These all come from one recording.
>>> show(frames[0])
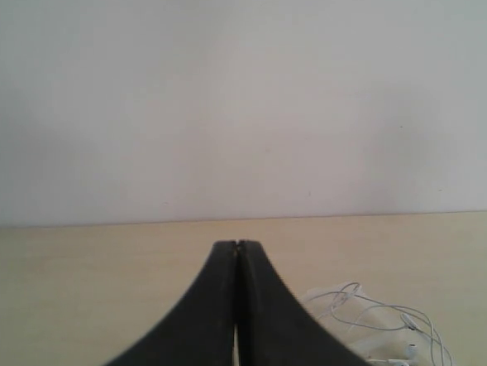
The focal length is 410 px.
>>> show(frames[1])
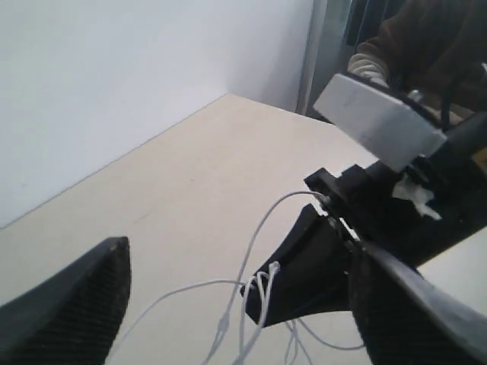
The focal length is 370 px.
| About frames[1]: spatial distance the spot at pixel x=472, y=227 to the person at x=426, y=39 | 996 millimetres. |
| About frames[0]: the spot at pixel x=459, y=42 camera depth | 657 millimetres. |
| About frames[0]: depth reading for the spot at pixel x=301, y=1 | 601 millimetres. |
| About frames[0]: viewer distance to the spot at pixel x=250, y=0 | 591 millimetres. |
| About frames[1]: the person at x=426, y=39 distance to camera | 1037 millimetres. |
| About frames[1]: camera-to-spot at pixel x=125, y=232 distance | 538 millimetres. |
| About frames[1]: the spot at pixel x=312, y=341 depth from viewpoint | 417 millimetres. |
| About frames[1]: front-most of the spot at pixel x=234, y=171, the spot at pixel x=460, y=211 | The spot at pixel x=460, y=211. |
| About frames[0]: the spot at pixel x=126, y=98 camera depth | 627 millimetres. |
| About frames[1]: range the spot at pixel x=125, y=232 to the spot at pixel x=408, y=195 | 428 millimetres. |
